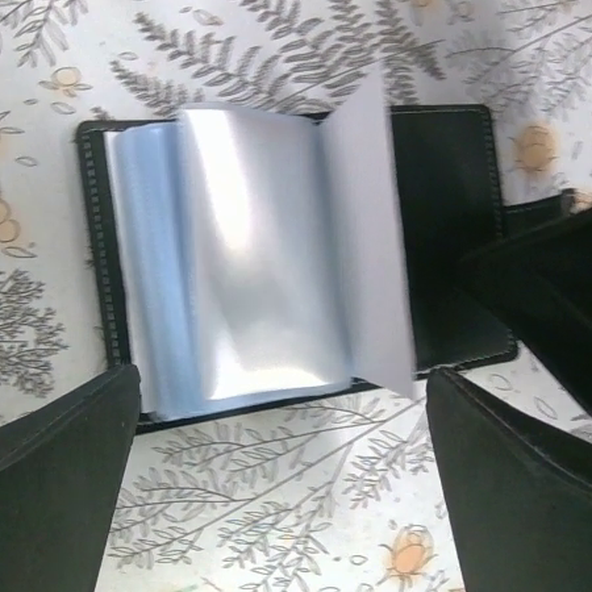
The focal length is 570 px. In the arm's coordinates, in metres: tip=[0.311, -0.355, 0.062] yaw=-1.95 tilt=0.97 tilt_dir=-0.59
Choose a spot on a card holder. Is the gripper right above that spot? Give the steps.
Card holder: pixel (442, 194)
Spot straight below the gripper: (251, 369)
Gap right in the picture ~ 0.079 m
Gap up in the picture ~ 0.067 m
Picture right, in the arm's axes = (cos(yaw), sin(yaw)) = (cos(-1.95), sin(-1.95)) = (-0.370, -0.929)
Picture up, in the arm's axes = (-sin(yaw), cos(yaw)) = (0.929, -0.370)
Move = gap right * picture right + gap up * picture up = 0.079 * (-0.370, -0.929) + 0.067 * (0.929, -0.370) = (0.033, -0.098) m
Target = tip + move = (0.311, -0.355) + (0.033, -0.098) = (0.344, -0.453) m
Length of the move = sqrt(0.033**2 + (-0.098)**2) = 0.103 m
Lined up (within 0.02 m)? 0.103 >= 0.02, so no
